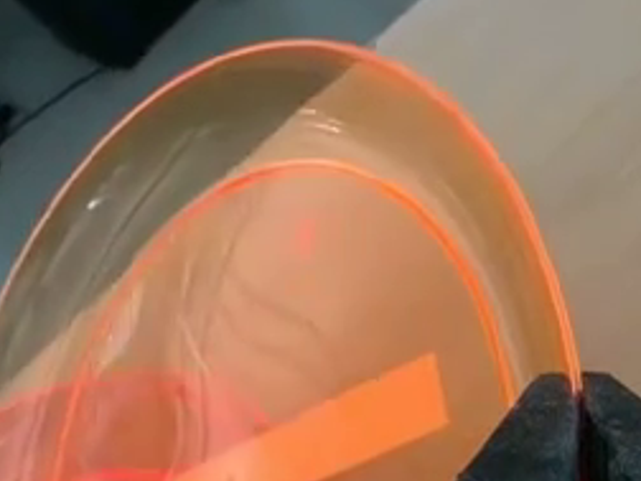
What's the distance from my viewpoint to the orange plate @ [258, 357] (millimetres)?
165 millimetres
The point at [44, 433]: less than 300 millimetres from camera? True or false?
true
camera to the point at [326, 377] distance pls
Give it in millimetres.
154 millimetres
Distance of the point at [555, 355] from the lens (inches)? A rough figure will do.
5 inches
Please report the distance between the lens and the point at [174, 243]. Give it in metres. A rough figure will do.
0.19 metres
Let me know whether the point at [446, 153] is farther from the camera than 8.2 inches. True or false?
false
